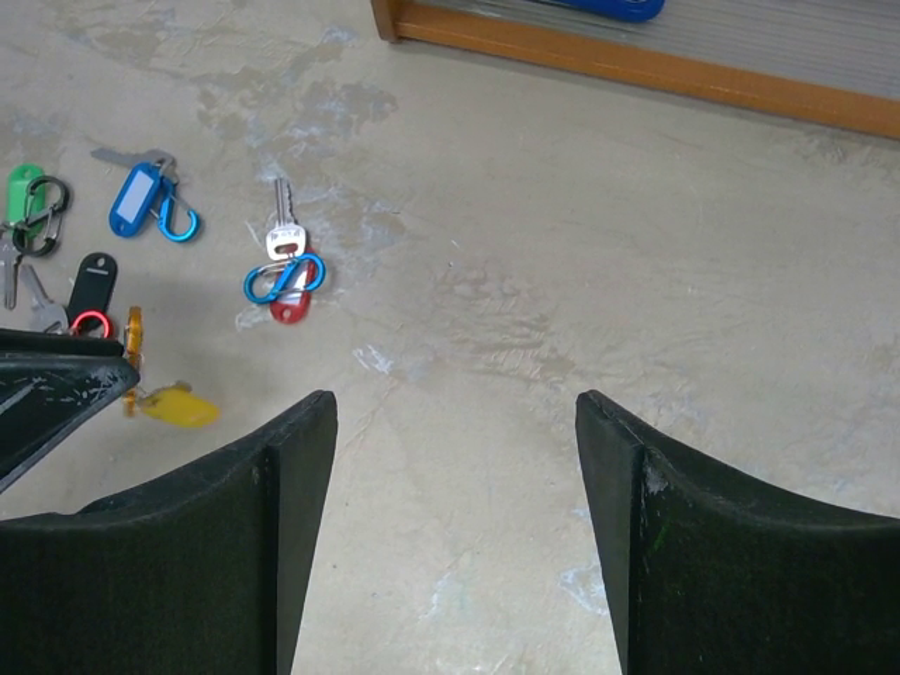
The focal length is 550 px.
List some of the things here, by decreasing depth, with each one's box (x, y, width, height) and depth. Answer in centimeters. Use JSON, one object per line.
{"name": "silver key", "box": [91, 148, 85, 21], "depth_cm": 34.2}
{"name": "green key tag", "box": [6, 163, 39, 76], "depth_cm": 33.8}
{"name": "black carabiner", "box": [13, 176, 57, 81], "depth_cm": 33.8}
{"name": "blue carabiner", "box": [158, 177, 43, 66], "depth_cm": 33.5}
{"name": "silver key", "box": [0, 232, 21, 79], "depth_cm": 33.5}
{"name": "silver key", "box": [266, 179, 41, 83], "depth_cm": 33.2}
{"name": "black key fob", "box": [68, 253, 50, 77], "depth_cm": 33.2}
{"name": "blue key tag", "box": [108, 163, 55, 75], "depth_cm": 33.0}
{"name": "brown wooden frame", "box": [371, 0, 529, 139], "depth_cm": 32.5}
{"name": "blue carabiner", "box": [243, 253, 83, 52], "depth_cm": 32.4}
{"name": "yellow key tag", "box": [136, 382, 83, 47], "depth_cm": 30.7}

